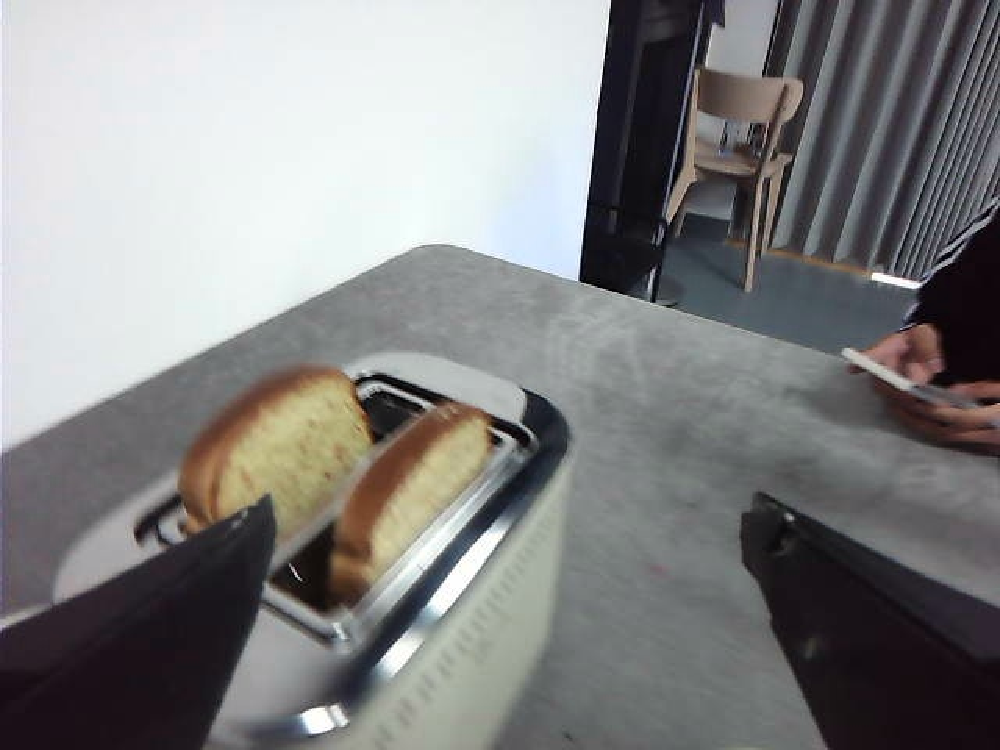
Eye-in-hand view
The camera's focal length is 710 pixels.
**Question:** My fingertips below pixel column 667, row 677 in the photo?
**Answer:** No.

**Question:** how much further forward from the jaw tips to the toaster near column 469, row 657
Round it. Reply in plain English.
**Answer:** The forward offset of the toaster near column 469, row 657 from the gripper's fingertips along the tool axis is 16 cm.

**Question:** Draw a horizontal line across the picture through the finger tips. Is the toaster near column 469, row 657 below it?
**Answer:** Yes.

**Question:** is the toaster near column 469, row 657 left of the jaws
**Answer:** Yes

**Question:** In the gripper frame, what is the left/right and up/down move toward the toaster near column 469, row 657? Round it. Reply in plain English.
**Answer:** In the end effector's frame, pointing the fingers straight at the toaster near column 469, row 657 calls for a shift of 2 cm left and 17 cm down.

